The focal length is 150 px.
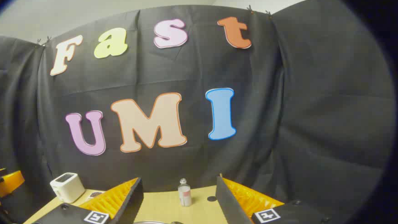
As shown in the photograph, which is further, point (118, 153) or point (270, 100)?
point (270, 100)

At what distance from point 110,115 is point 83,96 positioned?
0.220 meters

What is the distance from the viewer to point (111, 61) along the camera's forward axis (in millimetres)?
661

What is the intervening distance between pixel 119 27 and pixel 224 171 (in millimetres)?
1184

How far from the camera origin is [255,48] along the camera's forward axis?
0.803 m

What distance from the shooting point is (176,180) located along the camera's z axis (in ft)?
2.570

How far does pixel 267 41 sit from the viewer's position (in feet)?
2.594

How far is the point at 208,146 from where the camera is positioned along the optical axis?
805 mm

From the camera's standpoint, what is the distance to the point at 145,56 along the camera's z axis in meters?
0.686

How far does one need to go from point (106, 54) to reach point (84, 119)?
44.3 centimetres

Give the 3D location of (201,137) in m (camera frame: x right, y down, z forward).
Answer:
(0.016, 0.156, 0.790)

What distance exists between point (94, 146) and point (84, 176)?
0.935ft

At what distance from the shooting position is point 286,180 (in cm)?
74.4

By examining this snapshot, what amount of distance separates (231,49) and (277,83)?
375mm

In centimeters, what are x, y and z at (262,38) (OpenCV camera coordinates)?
(43.0, -53.7, 78.6)

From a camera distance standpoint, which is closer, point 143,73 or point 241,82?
point 143,73

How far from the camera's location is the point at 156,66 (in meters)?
0.706

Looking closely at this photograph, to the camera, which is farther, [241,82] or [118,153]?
[241,82]

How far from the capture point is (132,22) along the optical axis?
65.4cm

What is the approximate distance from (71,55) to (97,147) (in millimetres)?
695

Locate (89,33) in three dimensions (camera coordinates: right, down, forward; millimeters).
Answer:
(-664, -590, 602)
